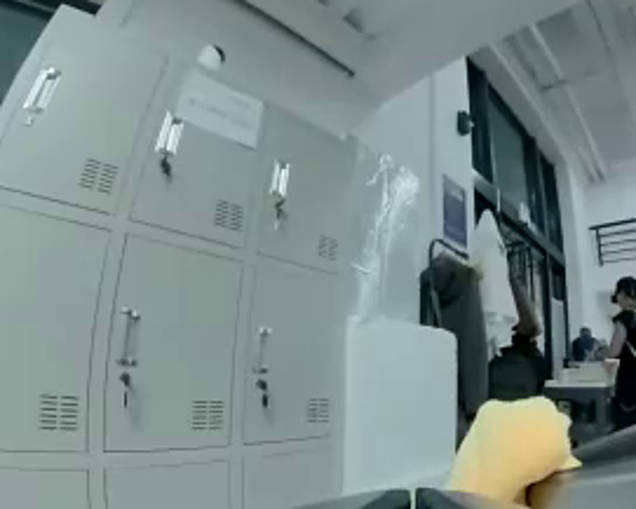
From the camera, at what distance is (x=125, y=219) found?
2.431 feet

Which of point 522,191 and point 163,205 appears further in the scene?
point 522,191

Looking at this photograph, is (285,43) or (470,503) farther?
(285,43)

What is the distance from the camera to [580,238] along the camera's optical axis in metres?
4.886

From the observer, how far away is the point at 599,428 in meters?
1.618

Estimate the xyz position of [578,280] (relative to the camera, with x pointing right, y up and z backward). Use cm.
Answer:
(398.9, -28.0, -454.1)

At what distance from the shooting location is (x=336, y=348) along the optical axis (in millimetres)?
982

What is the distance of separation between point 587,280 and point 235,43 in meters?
5.825

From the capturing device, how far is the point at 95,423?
0.613 meters

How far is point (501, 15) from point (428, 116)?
1044 mm

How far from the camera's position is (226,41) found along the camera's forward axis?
1557 millimetres

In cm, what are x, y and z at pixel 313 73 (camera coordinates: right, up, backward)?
(-5.3, 94.7, -184.8)

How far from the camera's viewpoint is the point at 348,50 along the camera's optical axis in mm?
1918

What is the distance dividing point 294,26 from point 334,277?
1.439 m

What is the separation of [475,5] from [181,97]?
145.9 cm

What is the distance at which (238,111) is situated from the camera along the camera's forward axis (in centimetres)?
95.6

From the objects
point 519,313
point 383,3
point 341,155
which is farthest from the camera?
point 383,3

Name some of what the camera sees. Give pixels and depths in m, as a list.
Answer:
- cloth (512, 449): 0.111 m
